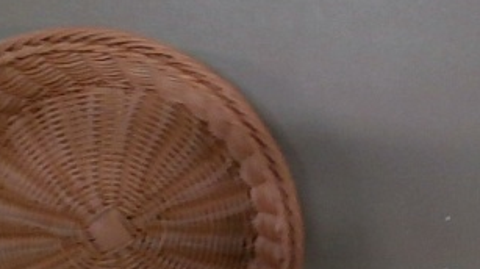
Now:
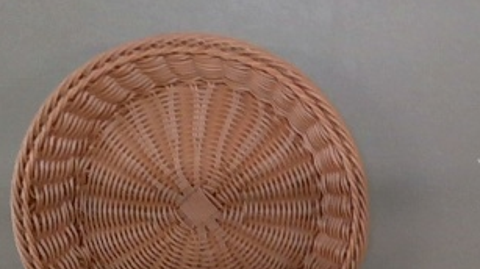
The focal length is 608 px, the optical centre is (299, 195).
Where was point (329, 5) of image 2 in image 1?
[291, 13]
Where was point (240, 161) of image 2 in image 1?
[163, 184]
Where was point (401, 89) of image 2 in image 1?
[365, 124]
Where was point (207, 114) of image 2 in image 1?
[131, 124]
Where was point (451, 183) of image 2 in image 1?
[410, 239]
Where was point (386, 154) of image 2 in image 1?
[339, 196]
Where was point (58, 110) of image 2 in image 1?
out of view
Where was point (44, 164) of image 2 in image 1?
out of view
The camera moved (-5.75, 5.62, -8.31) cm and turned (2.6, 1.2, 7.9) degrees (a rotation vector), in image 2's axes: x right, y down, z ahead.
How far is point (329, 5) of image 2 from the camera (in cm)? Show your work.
Same point in image 1: (291, 13)
Lens distortion: small
With the camera's turn undone = (291, 13) rotated by (-2.6, -1.2, -7.9) degrees = (256, 46)
Disparity in x = 256 - 329 = -73 px
Pixels from centre = 256 - 299 = -43 px
Depth = (focal length · move right - pixels from centre · move ahead) / disparity = (608 · (-5.75) - (-43) · (-8.31)) / (-73) = (-3496 - 357.33) / (-73) = -3853.33 / (-73) = 52.8 cm
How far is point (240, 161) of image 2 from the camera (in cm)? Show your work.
Same point in image 1: (163, 184)
Lens distortion: small
With the camera's turn undone = (163, 184) rotated by (-2.6, -1.2, -7.9) degrees = (151, 231)
Disparity in x = 151 - 240 = -89 px
Pixels from centre = 151 - 299 = -148 px
Depth = (focal length · move right - pixels from centre · move ahead) / disparity = (608 · (-5.75) - (-148) · (-8.31)) / (-89) = (-3496 - 1229.88) / (-89) = -4725.88 / (-89) = 53.1 cm
